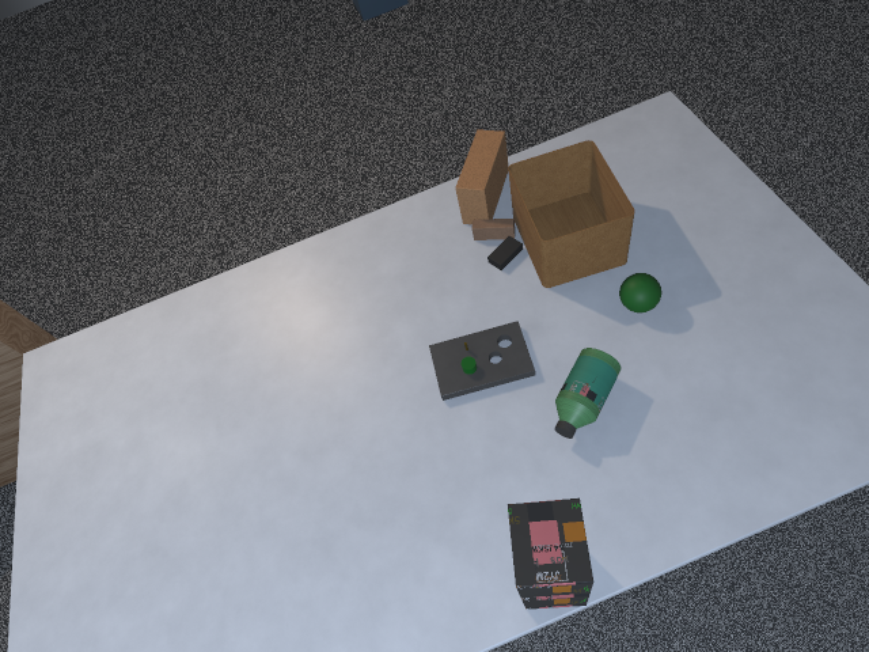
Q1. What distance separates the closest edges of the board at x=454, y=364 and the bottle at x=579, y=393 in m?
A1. 0.056

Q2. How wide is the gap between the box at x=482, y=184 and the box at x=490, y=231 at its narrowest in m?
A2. 0.010

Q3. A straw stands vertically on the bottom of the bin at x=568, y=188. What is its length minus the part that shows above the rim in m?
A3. 0.130

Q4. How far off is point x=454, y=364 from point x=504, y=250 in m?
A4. 0.250

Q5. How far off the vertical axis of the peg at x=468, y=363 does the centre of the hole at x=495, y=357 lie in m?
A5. 0.046

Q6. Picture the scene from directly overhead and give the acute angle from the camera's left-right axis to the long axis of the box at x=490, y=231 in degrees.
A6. 7

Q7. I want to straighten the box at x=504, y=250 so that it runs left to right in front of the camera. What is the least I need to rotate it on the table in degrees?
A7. 46

